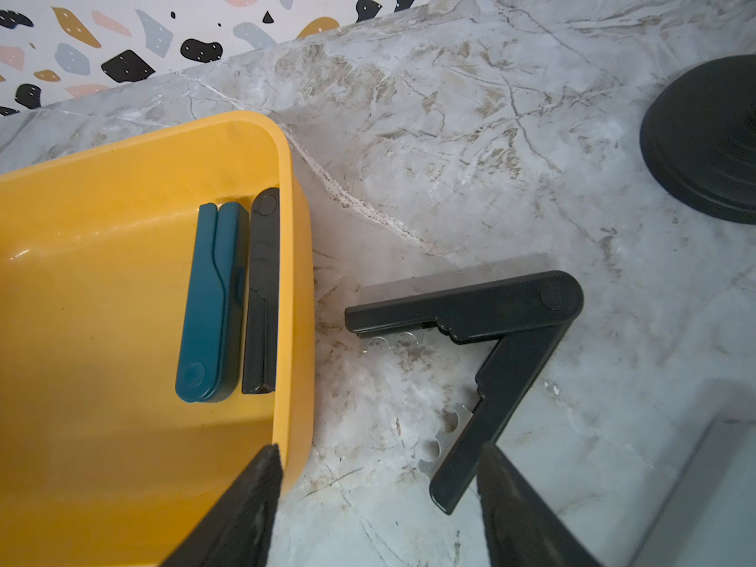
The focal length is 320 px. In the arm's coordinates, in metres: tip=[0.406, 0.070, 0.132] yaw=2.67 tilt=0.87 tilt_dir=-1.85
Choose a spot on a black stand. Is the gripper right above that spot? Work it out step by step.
Black stand: pixel (741, 126)
Going straight down, the gripper lands at: (422, 440)
Gap right in the picture ≈ 0.208 m
Gap up in the picture ≈ 0.171 m
Picture right, in the arm's axes = (cos(yaw), sin(yaw)) = (cos(2.67), sin(2.67)) = (-0.891, 0.454)
Picture up, in the arm's axes = (-sin(yaw), cos(yaw)) = (-0.454, -0.891)
Move = gap right × picture right + gap up × picture up = 0.208 × (-0.891, 0.454) + 0.171 × (-0.454, -0.891) = (-0.263, -0.058) m
New position = tip + move = (0.406, 0.070) + (-0.263, -0.058) = (0.143, 0.012) m
Length of the move = √((-0.263)² + (-0.058)²) = 0.269 m
Lined up (within 0.02 m)? 0.269 ≥ 0.02, so no
